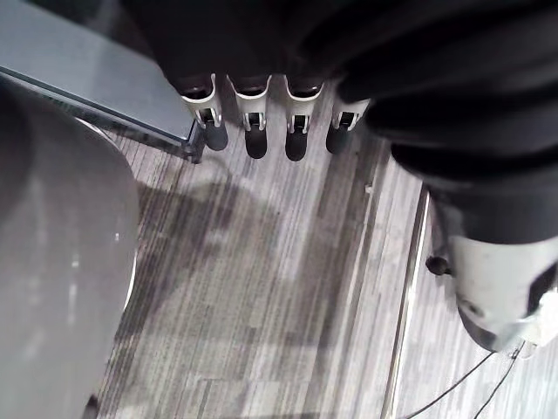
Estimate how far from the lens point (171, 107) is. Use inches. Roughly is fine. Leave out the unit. 16
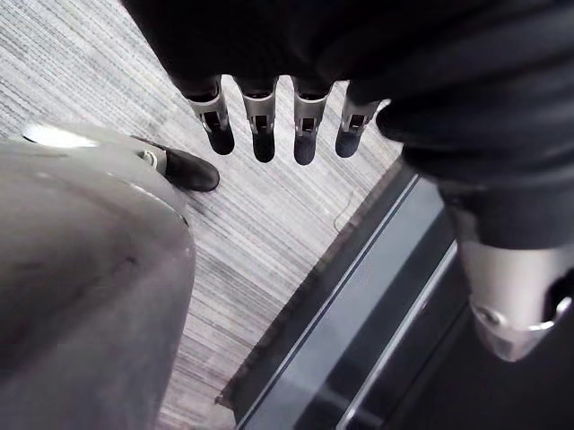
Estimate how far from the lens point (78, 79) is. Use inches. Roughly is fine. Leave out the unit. 19
